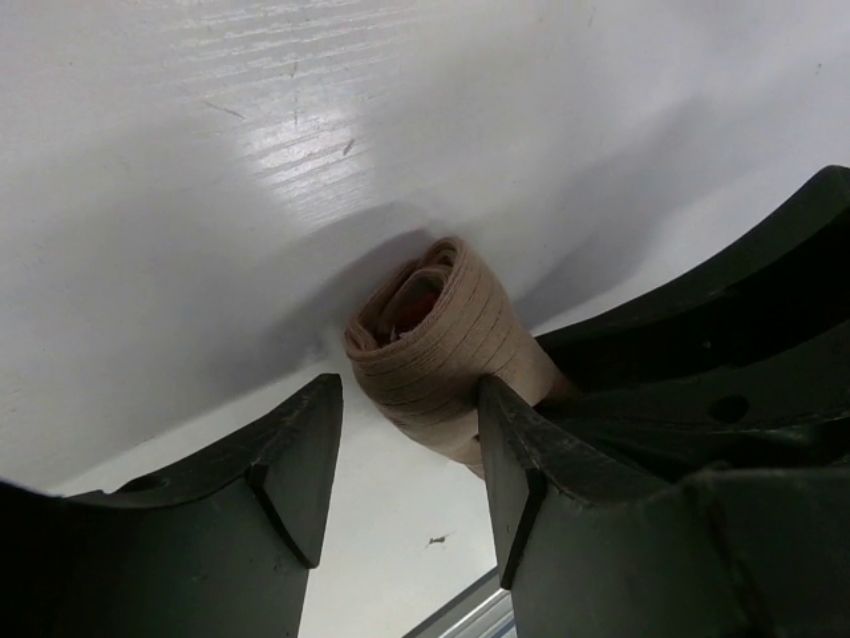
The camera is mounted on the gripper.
**Depth reading at the taupe-brown fabric sock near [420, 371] in cm? No need to be exact. Don't use digits.**
Fourteen centimetres.

